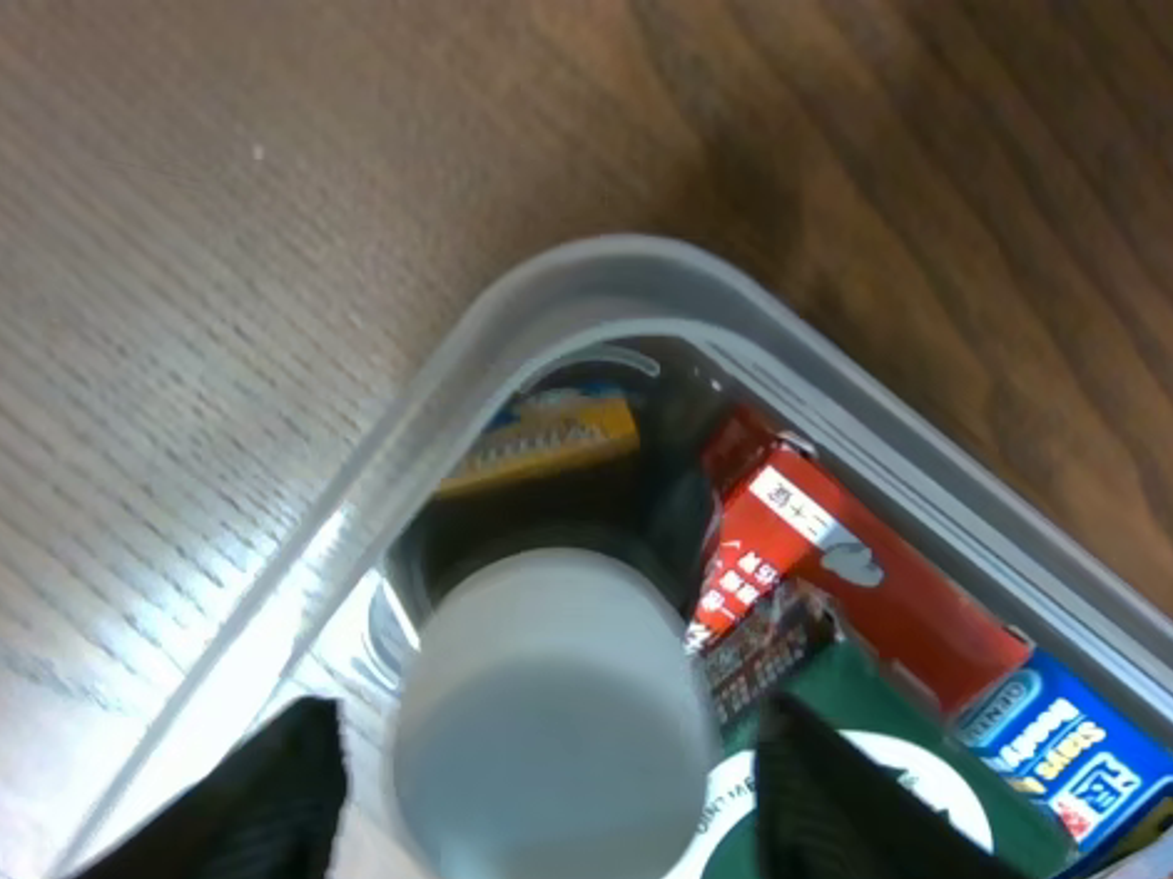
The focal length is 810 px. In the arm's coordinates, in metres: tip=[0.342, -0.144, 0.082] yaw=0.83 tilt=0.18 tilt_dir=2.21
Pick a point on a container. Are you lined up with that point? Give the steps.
Container: pixel (638, 295)
Spot straight below the gripper: (518, 735)
Offset right in the image ~ 0.027 m
Offset up in the image ~ 0.044 m
Image right, in the arm's axes = (cos(yaw), sin(yaw)) = (cos(0.83), sin(0.83)) = (0.675, 0.738)
Image up, in the arm's axes = (-sin(yaw), cos(yaw)) = (-0.738, 0.675)
Move = offset right * image right + offset up * image up = 0.027 * (0.675, 0.738) + 0.044 * (-0.738, 0.675) = (-0.014, 0.050) m
Target = tip + move = (0.342, -0.144) + (-0.014, 0.050) = (0.328, -0.094) m
Distance to move = sqrt((-0.014)**2 + 0.050**2) = 0.052 m
Lined up (within 0.02 m)? 0.052 >= 0.02, so no
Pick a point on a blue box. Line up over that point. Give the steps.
Blue box: pixel (1044, 730)
Spot straight below the gripper: (518, 735)
Offset right in the image ~ 0.107 m
Offset up in the image ~ -0.037 m
Image right, in the arm's axes = (cos(yaw), sin(yaw)) = (cos(0.83), sin(0.83)) = (0.675, 0.738)
Image up, in the arm's axes = (-sin(yaw), cos(yaw)) = (-0.738, 0.675)
Move = offset right * image right + offset up * image up = 0.107 * (0.675, 0.738) + (-0.037) * (-0.738, 0.675) = (0.100, 0.054) m
Target = tip + move = (0.342, -0.144) + (0.100, 0.054) = (0.442, -0.090) m
Distance to move = sqrt(0.100**2 + 0.054**2) = 0.114 m
Lined up already (within 0.02 m)? 0.114 >= 0.02, so no
